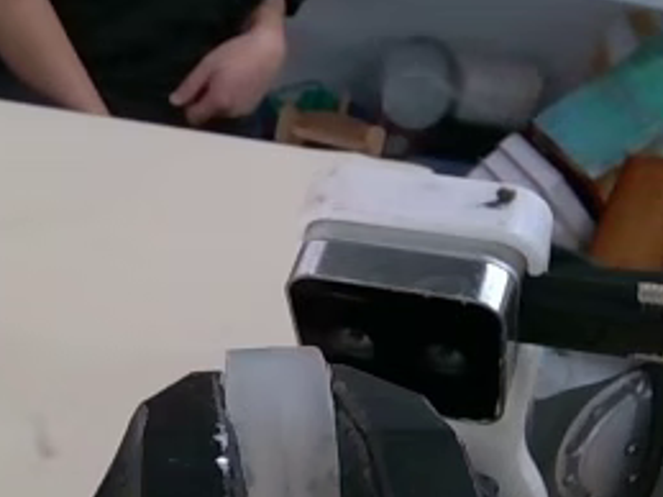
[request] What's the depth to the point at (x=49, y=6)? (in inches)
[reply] about 38.8in
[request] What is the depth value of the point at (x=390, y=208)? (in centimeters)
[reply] about 18.9cm
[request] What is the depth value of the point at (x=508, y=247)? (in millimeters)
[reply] about 184mm
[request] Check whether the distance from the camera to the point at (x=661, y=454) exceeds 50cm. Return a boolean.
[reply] false
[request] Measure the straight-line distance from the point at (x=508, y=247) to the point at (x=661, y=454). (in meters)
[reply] about 0.138m
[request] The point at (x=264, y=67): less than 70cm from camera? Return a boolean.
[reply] false
